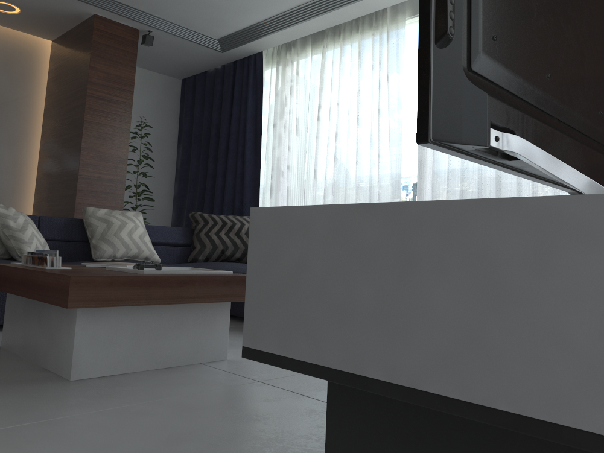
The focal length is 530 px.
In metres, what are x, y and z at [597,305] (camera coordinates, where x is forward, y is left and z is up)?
(0.43, -0.23, -0.06)

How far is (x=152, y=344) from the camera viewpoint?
1.97 m

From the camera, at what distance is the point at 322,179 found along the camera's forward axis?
4989mm

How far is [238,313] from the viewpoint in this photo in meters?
3.35

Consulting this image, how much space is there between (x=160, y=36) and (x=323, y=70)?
67.7 inches

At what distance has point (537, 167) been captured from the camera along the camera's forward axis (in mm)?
750

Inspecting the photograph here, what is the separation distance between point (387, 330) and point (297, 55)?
16.5ft

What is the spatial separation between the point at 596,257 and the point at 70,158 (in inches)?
200

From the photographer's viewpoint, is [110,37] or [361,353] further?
[110,37]

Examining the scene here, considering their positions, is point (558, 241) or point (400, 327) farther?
point (400, 327)

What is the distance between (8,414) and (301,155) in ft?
13.3

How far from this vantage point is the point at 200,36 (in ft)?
17.1

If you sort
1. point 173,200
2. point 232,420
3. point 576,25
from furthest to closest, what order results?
point 173,200 → point 232,420 → point 576,25

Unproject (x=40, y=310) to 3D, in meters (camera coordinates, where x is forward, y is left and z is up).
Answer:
(1.99, 0.96, -0.31)

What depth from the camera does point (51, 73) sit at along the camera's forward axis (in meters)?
5.44

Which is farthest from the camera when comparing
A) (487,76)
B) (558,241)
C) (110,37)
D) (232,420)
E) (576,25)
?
(110,37)

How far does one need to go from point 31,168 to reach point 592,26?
5642 mm

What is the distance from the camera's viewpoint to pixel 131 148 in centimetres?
621

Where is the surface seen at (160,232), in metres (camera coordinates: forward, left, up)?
(4.28, 1.13, -0.05)

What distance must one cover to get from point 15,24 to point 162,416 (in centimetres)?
508

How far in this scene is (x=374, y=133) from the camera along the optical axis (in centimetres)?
457

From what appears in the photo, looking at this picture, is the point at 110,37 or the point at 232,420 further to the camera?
the point at 110,37

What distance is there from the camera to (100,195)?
488 centimetres
